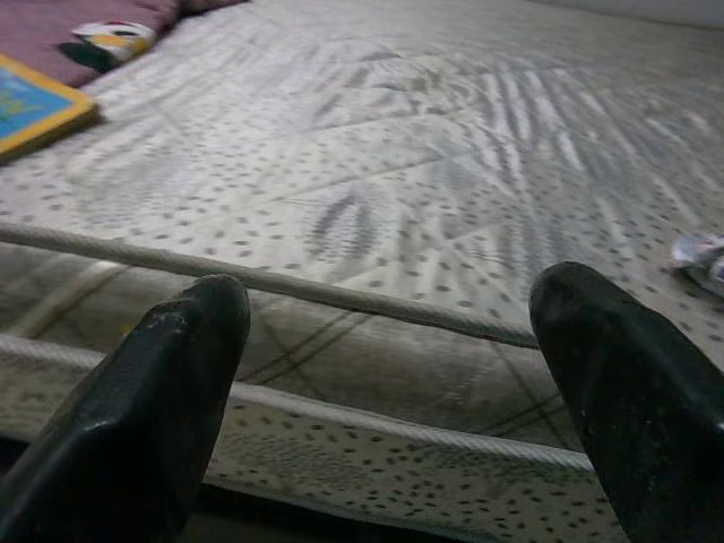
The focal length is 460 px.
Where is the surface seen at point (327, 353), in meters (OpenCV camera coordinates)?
(-0.022, 0.047, 0.270)

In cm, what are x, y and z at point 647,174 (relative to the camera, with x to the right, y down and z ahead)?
(28.7, -9.9, 46.3)

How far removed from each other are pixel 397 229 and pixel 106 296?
19.5 centimetres

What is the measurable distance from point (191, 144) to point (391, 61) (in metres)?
0.378

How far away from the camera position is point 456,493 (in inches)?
12.57

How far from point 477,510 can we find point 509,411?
111 mm

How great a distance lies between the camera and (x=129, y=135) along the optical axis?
1.345ft

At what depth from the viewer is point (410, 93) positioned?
57.2cm

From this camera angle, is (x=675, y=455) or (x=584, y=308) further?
(x=584, y=308)

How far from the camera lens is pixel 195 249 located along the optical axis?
0.973ft

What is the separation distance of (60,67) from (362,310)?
43.7cm

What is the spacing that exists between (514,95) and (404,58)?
0.597 feet

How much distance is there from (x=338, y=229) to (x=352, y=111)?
228 millimetres

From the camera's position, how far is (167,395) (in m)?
0.063

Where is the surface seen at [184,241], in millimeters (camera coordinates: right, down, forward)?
(-118, -20, 302)

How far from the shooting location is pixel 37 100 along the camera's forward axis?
1.307 feet

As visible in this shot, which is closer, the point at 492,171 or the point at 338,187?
the point at 338,187

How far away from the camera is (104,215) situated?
1.023 feet

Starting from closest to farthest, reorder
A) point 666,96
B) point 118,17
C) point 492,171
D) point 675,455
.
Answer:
point 675,455 < point 492,171 < point 118,17 < point 666,96

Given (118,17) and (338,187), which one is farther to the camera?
(118,17)

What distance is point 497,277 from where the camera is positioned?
0.305 metres

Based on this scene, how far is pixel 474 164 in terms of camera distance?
432mm

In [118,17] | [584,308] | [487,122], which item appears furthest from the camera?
[118,17]
